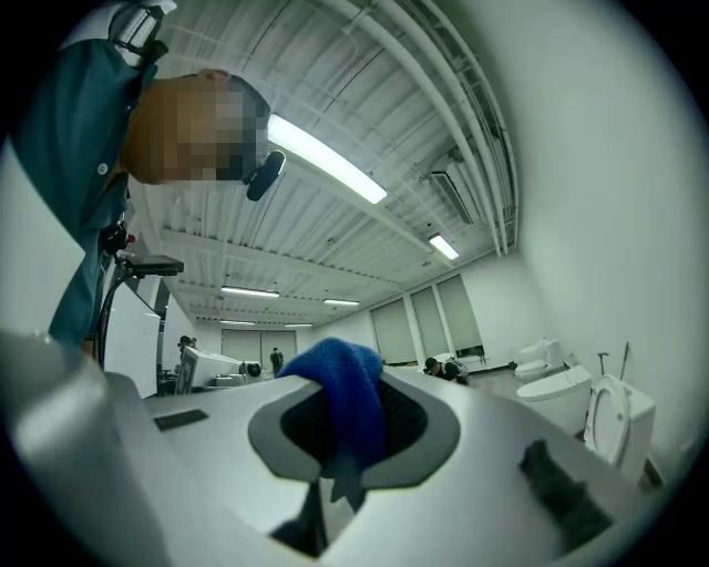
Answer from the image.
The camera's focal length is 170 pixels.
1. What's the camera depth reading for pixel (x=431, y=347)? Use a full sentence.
Relative to the camera, pixel (x=431, y=347) sits at a depth of 4.04 m.
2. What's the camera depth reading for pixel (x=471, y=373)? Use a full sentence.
Relative to the camera, pixel (x=471, y=373) sits at a depth of 3.14 m.
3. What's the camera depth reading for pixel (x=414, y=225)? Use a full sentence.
Relative to the camera, pixel (x=414, y=225) sits at a depth of 2.48 m.
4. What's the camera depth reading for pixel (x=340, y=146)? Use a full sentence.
Relative to the camera, pixel (x=340, y=146) sits at a depth of 1.29 m.
